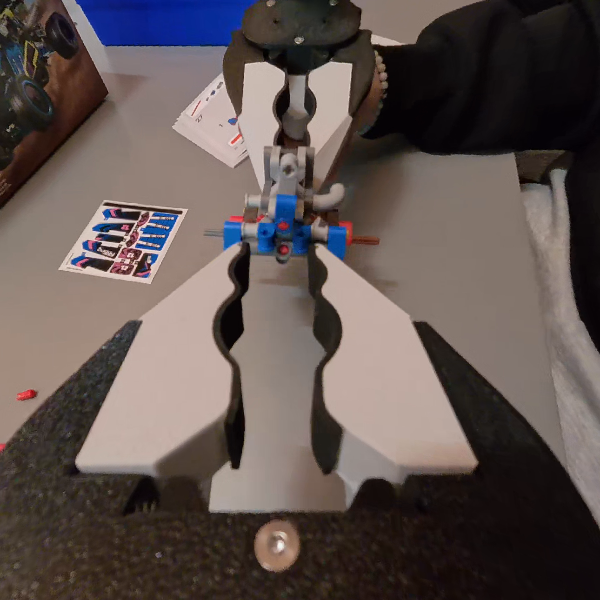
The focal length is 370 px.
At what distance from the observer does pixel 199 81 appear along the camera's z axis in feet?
1.41

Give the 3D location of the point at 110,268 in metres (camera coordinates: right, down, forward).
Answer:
(-0.155, -0.027, 0.295)

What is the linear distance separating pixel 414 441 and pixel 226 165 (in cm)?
33.1

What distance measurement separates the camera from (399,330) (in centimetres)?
9.6

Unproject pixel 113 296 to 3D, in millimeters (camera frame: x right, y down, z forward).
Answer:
(-145, -3, 280)

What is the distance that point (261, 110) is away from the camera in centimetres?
20.7

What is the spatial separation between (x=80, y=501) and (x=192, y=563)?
0.02 m

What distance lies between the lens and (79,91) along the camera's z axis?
0.38 m

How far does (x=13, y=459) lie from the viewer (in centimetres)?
6.2

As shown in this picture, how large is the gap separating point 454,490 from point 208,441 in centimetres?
4.2

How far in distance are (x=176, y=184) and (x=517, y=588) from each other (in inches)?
13.94

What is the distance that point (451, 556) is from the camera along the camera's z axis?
5.1cm

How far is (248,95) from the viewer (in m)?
0.21

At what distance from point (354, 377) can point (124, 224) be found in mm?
301

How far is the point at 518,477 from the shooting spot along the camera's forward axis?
2.57 inches

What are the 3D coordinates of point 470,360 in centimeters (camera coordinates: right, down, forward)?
(10.4, 3.6, 23.9)

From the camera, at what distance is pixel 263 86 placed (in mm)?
213

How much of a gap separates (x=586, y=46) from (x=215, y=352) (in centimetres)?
38.6
